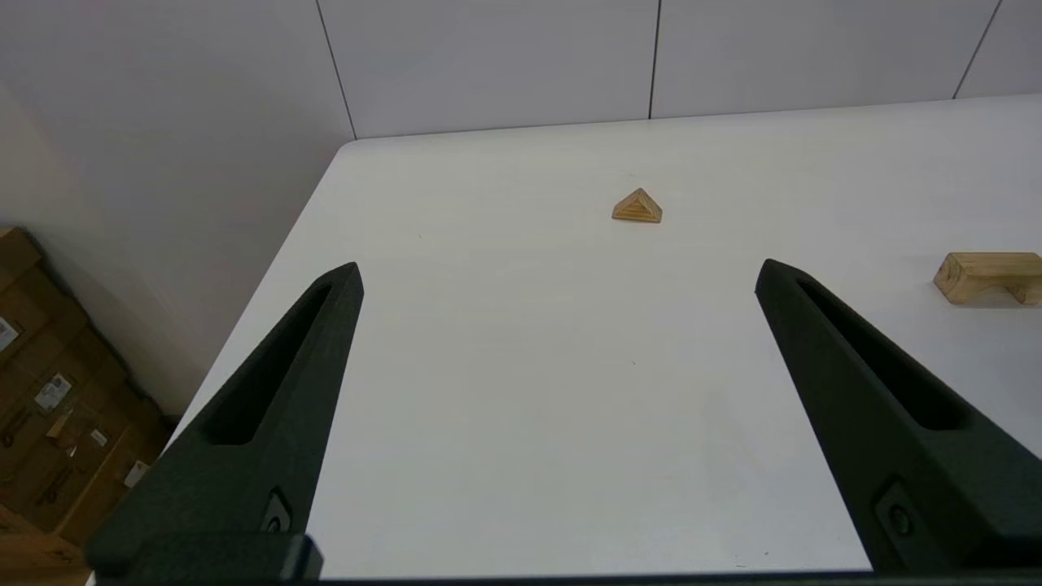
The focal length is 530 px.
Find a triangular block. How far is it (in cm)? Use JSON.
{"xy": [638, 206], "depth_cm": 51.5}
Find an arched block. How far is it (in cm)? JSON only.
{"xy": [989, 277], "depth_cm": 38.6}
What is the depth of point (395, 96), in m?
0.682
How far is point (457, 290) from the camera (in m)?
0.457
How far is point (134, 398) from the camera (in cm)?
114.3
